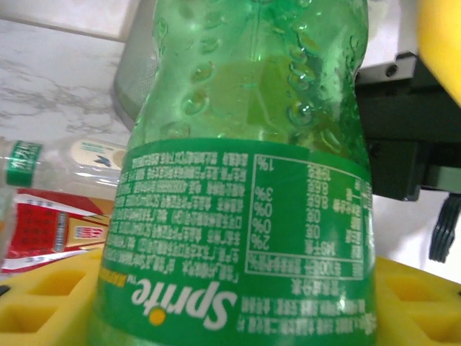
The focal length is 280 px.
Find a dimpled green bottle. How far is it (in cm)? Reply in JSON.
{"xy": [239, 244], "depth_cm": 4.7}
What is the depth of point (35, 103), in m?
0.32
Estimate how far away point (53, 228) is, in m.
0.19
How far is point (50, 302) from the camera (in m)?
0.06
